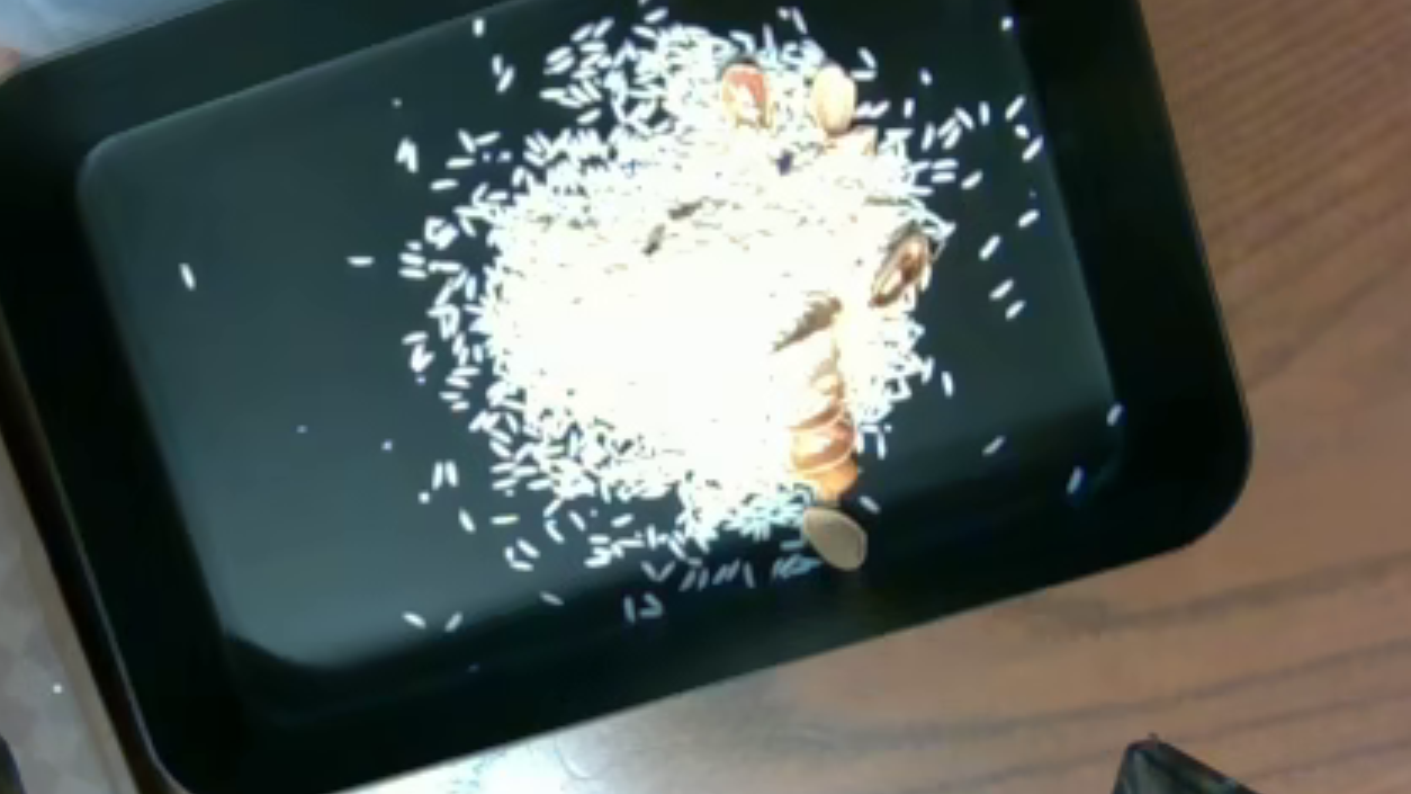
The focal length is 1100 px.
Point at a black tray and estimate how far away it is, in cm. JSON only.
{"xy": [173, 153], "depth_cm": 29.3}
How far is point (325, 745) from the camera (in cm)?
29.4
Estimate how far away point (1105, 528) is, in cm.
27.7
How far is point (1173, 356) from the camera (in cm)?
26.9
